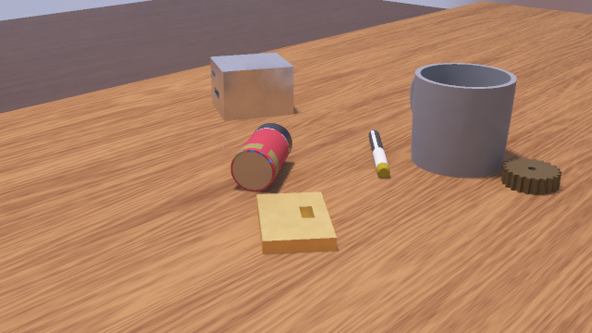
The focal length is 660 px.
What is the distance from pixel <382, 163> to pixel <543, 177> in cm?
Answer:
11.7 cm
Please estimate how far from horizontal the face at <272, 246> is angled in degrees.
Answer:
90°
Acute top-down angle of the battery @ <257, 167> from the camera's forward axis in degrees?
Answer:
12°
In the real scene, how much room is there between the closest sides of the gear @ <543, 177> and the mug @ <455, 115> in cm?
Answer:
0.7 cm
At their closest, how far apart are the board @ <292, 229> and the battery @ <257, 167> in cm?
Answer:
2.0 cm
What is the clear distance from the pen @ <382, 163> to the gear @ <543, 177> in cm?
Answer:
8.4 cm
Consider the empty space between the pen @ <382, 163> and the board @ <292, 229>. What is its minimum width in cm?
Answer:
6.3 cm
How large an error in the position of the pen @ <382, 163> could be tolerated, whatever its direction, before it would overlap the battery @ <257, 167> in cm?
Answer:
6.7 cm
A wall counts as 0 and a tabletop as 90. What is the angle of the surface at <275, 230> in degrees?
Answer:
90°
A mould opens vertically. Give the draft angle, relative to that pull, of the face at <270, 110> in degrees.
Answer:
0°
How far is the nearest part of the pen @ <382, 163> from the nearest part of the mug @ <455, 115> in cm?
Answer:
2.2 cm
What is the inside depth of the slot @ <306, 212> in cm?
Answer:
0.8 cm
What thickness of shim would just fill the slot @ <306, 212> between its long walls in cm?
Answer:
0.8 cm
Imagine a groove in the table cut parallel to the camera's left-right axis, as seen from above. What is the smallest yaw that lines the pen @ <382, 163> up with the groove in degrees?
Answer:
89°
